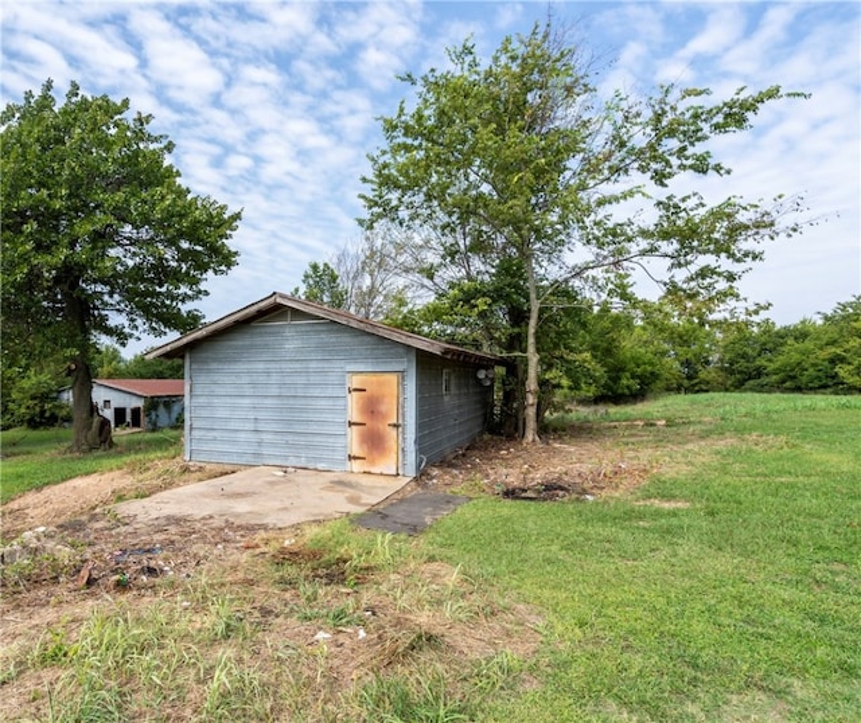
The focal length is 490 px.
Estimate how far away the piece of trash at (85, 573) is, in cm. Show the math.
Edge pixels: (91, 562), (80, 589)
True size: about 23.4 cm
Size in pixels = sqrt((91 - 80)^2 + (589 - 562)^2) = 29 px
Depth = focal length * true size / size in pixels = 490 * 23.4 / 29 = 395.4 cm
